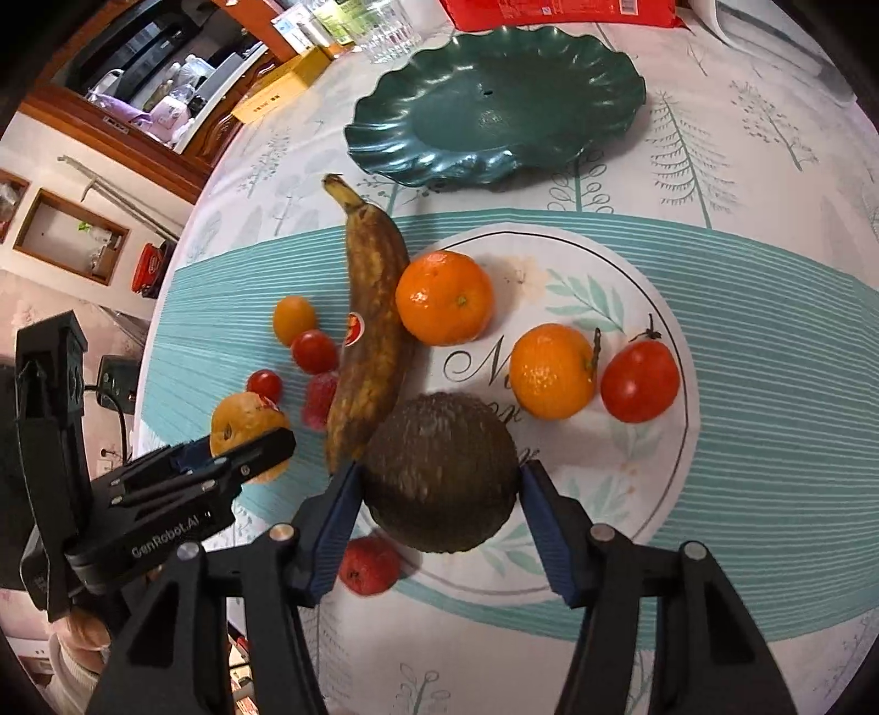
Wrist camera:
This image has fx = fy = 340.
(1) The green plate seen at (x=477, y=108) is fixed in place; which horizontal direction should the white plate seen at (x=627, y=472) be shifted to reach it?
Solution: left
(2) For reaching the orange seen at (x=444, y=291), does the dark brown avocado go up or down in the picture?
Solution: up
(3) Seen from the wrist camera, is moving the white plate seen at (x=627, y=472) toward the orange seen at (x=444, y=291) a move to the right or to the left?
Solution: left
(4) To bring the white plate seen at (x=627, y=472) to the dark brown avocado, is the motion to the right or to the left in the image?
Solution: left
